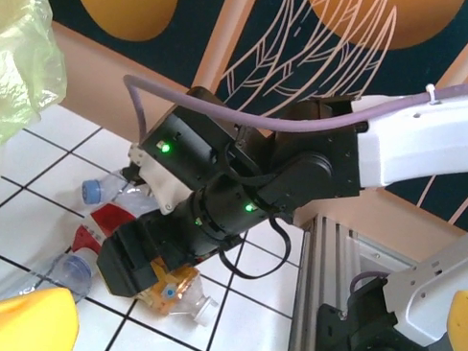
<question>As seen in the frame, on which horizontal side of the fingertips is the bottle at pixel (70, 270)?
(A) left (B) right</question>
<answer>(A)</answer>
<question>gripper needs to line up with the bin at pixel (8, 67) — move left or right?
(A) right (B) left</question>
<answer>(B)</answer>
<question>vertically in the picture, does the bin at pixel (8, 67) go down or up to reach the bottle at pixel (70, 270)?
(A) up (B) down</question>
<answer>(B)</answer>
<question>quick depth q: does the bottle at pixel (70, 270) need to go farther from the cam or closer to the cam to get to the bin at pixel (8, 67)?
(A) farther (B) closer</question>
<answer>(B)</answer>
